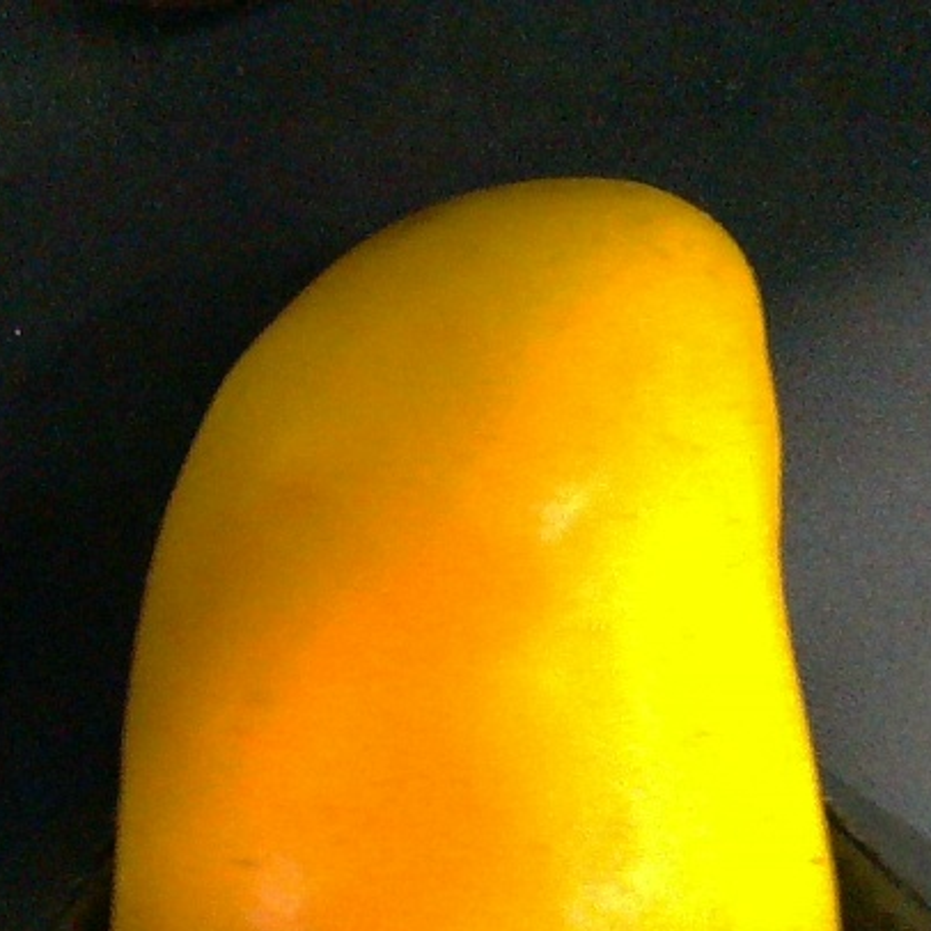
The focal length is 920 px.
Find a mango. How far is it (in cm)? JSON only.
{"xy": [487, 691], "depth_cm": 6.3}
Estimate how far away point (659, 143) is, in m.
0.115
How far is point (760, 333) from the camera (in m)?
0.076
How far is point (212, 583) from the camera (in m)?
0.070
